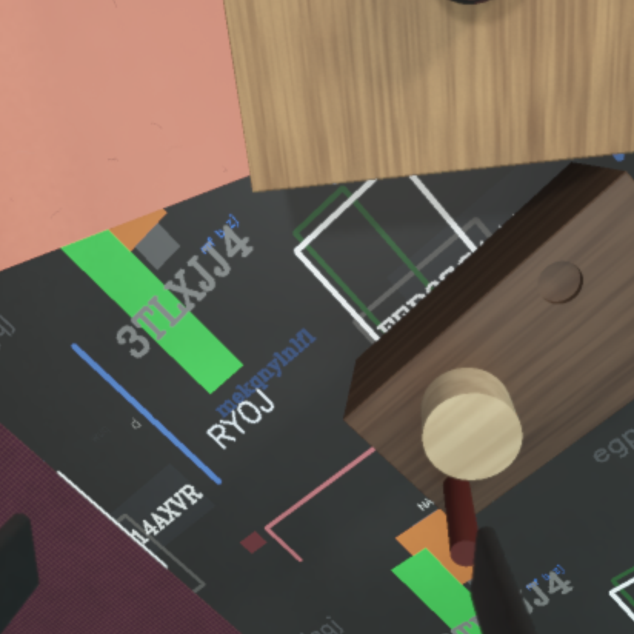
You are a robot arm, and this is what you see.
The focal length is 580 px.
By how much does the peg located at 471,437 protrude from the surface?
21 mm
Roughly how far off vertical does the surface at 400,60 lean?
90°
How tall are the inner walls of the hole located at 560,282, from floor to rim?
3 mm
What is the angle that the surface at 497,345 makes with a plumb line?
90°
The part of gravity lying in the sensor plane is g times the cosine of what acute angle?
71°
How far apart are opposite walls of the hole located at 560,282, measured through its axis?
14 mm
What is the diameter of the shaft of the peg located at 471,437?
31 mm
